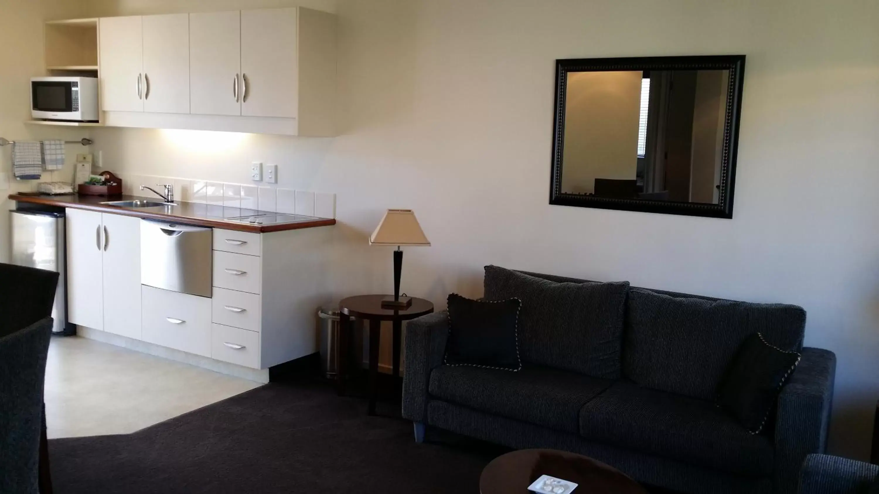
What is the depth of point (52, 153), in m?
5.54
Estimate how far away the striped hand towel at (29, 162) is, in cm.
539.5
